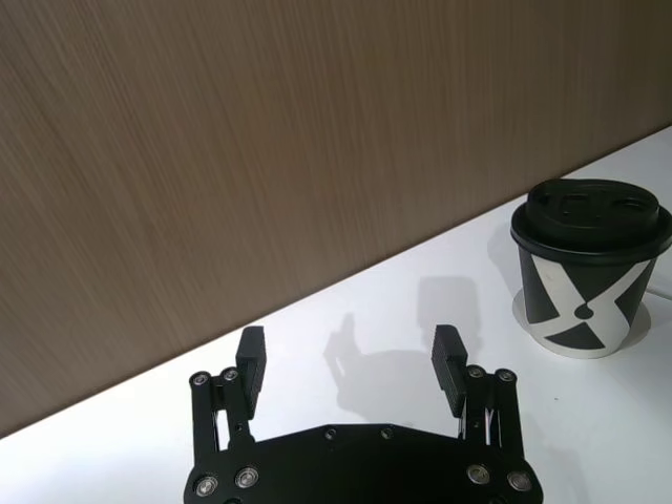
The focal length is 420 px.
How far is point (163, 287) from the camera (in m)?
0.355
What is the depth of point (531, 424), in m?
0.258
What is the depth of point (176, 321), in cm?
37.5
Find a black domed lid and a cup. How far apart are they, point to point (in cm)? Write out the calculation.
Black domed lid: pixel (572, 221), depth ≈ 24.4 cm
Cup: pixel (591, 236), depth ≈ 23.3 cm
Difference across the image ≈ 1.1 cm
Depth difference = 24.4 − 23.3 = 1.1 cm
Total distance = √(difference across the image² + depth difference²) = √(1.1² + 1.1²) = 1.6 cm
